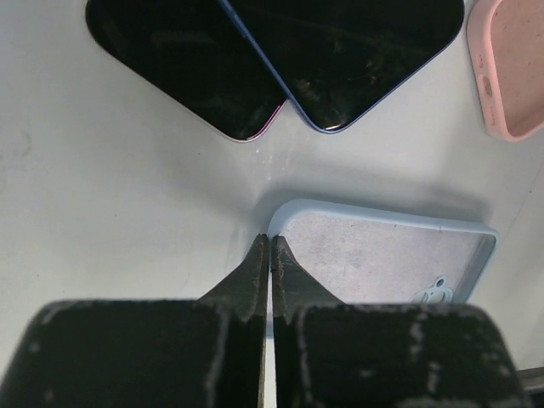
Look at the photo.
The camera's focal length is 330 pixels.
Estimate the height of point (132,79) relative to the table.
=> Its height is 0.0cm.
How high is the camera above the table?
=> The camera is at 13.5cm.
